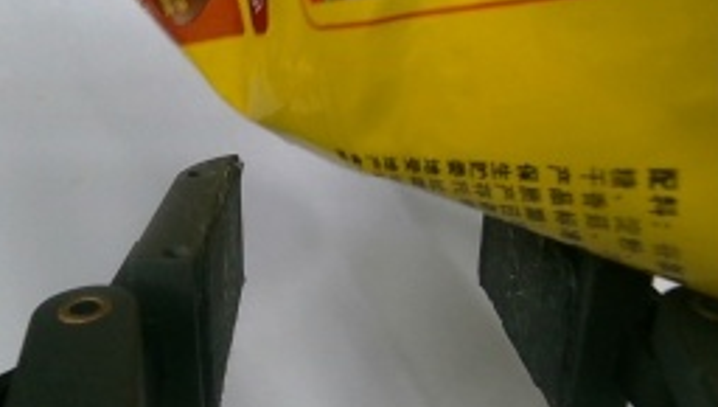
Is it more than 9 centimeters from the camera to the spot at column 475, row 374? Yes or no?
yes
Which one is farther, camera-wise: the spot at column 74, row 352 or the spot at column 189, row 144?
the spot at column 189, row 144
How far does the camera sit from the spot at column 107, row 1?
23 centimeters
